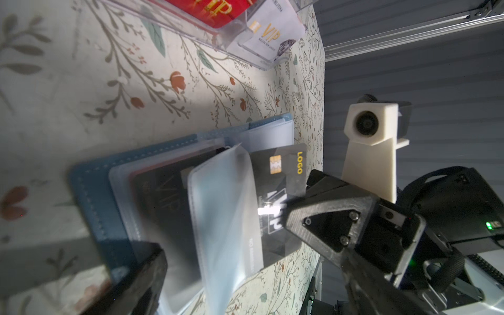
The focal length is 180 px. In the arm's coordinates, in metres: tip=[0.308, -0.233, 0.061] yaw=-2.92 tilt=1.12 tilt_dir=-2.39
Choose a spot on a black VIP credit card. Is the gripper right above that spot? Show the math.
Black VIP credit card: pixel (279, 164)
Going straight down, the gripper lands at: (184, 239)
Gap right in the image ≈ 0.034 m
Gap up in the image ≈ 0.047 m
Image right, in the arm's axes = (cos(yaw), sin(yaw)) = (cos(-2.92), sin(-2.92)) = (-0.976, -0.220)
Image up, in the arm's axes = (-sin(yaw), cos(yaw)) = (0.220, -0.976)
Move = gap right × image right + gap up × image up = 0.034 × (-0.976, -0.220) + 0.047 × (0.220, -0.976) = (-0.023, -0.053) m
New position = tip + move = (0.308, -0.233) + (-0.023, -0.053) = (0.285, -0.286) m
Distance to move = √((-0.023)² + (-0.053)²) = 0.058 m
Lined up (within 0.02 m)? 0.058 ≥ 0.02, so no
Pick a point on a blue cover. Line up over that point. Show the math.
Blue cover: pixel (88, 176)
Going straight down, the gripper lands at: (184, 239)
Gap right in the image ≈ -0.051 m
Gap up in the image ≈ 0.043 m
Image right, in the arm's axes = (cos(yaw), sin(yaw)) = (cos(-2.92), sin(-2.92)) = (-0.976, -0.220)
Image up, in the arm's axes = (-sin(yaw), cos(yaw)) = (0.220, -0.976)
Move = gap right × image right + gap up × image up = -0.051 × (-0.976, -0.220) + 0.043 × (0.220, -0.976) = (0.059, -0.031) m
New position = tip + move = (0.308, -0.233) + (0.059, -0.031) = (0.367, -0.264) m
Distance to move = √(0.059² + (-0.031)²) = 0.067 m
Lined up to begin with (within 0.02 m)? 0.067 ≥ 0.02, so no
